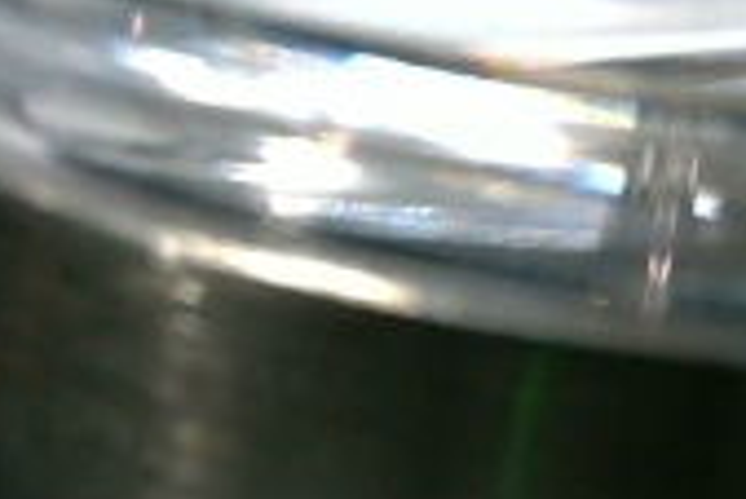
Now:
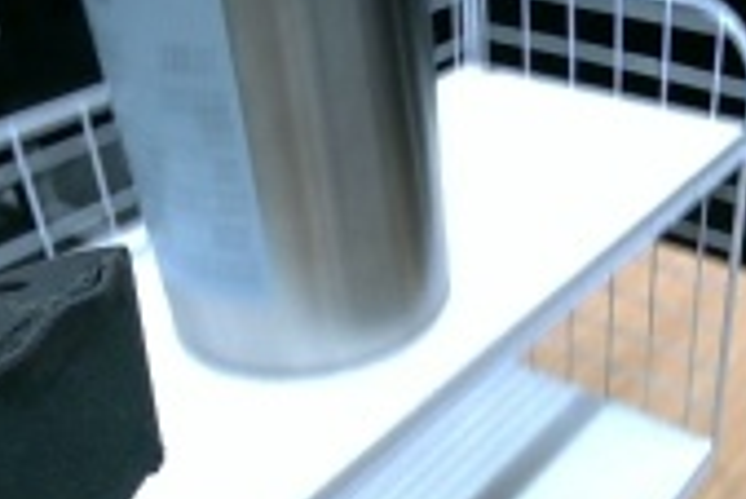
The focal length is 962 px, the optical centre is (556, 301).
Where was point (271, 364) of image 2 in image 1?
out of view
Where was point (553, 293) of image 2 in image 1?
out of view
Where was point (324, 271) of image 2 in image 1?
out of view
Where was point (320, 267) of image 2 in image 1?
out of view
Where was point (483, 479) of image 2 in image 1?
out of view
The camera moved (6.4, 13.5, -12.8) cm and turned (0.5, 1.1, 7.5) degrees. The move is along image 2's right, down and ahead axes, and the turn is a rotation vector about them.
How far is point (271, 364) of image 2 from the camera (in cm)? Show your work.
In image 1: out of view, so can't triangulate
Depth ≈ 26.5 cm
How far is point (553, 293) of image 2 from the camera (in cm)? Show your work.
In image 1: out of view, so can't triangulate
Depth ≈ 30.7 cm
